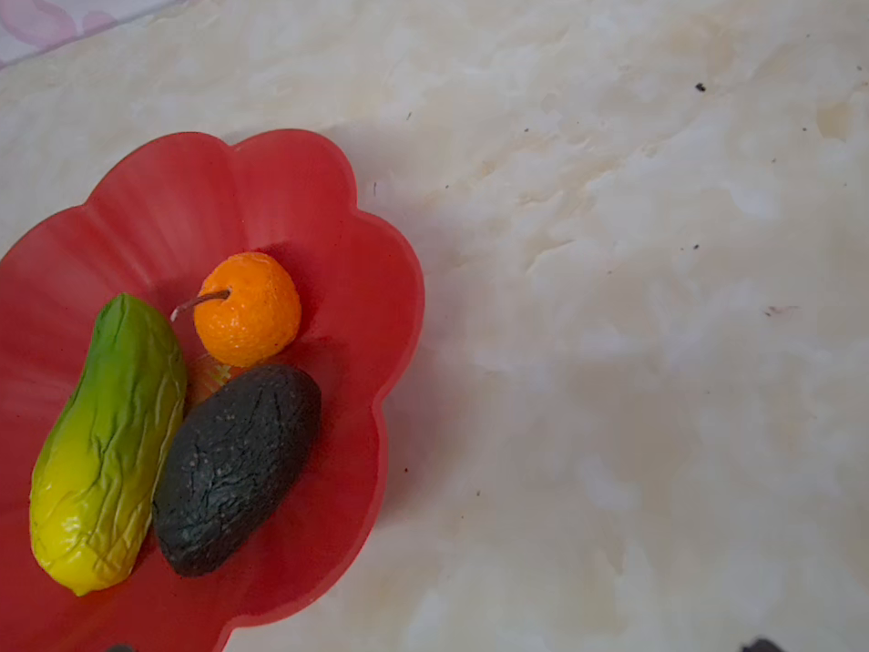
is the dark avocado at x=240, y=447 over 3 cm wide
Yes or no? Yes
What is the depth value of the dark avocado at x=240, y=447 (centimeters)? Roughly 24.4 cm
